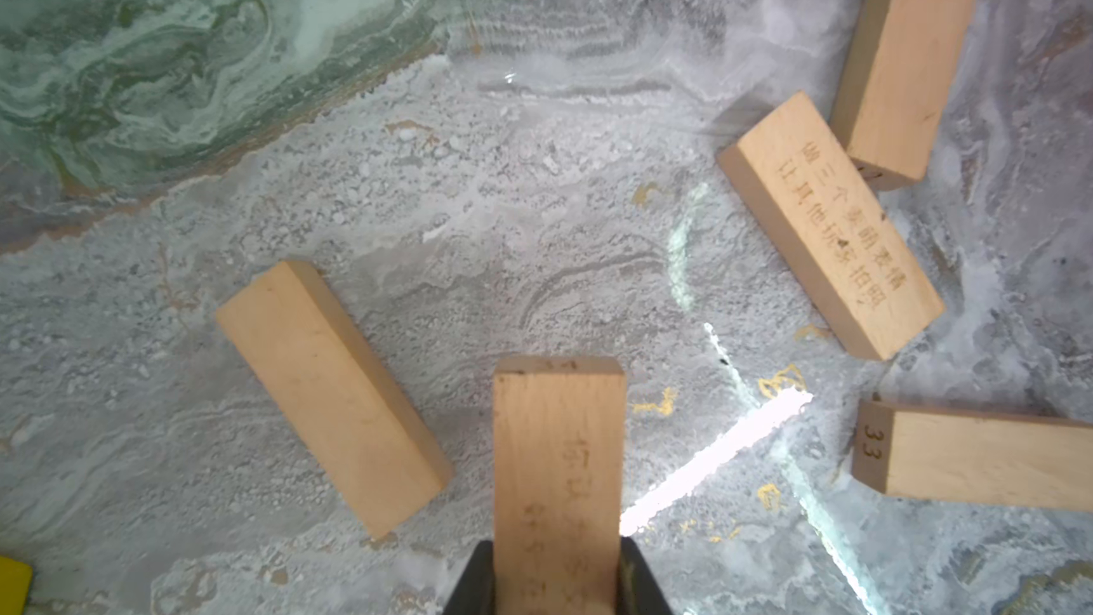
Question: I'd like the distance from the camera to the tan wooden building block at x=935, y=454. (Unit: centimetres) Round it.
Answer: 13 centimetres.

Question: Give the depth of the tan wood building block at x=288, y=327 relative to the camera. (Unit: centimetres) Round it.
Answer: 12 centimetres.

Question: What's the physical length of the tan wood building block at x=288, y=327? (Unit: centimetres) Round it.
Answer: 7 centimetres.

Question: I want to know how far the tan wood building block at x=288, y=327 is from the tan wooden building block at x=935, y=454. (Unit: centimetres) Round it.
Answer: 19 centimetres.

